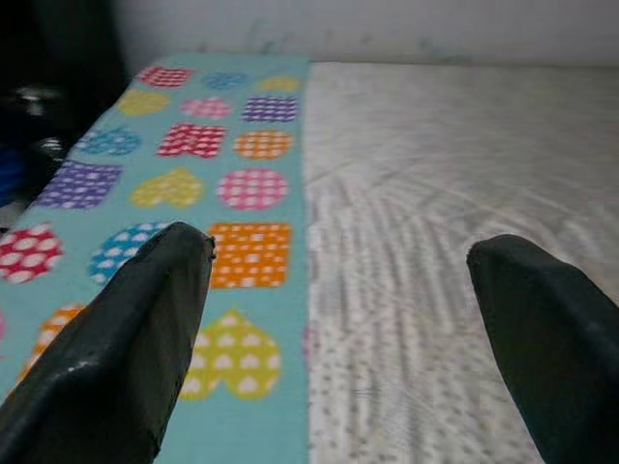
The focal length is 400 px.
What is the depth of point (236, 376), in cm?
44.7
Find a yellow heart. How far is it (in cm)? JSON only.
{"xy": [179, 188], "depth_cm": 72.8}
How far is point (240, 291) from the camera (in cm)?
54.4
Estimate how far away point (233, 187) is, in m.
0.73
